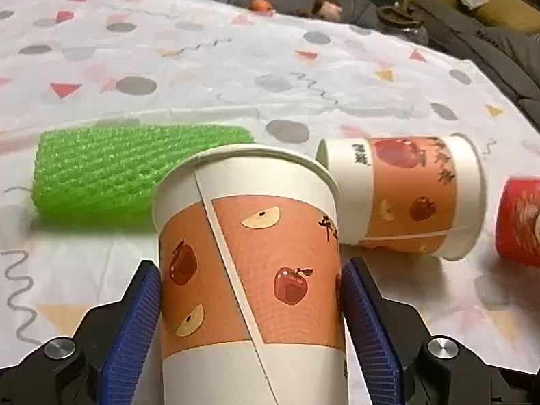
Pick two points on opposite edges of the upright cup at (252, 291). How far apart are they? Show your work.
Actual span ~ 4.9 cm
Endpoints: (162, 297), (338, 287)
Span in pixels = sqrt((338 - 162)**2 + (297 - 287)**2) = 176 px
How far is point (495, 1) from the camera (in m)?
2.07
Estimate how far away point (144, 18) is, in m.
0.44
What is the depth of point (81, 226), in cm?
19.6
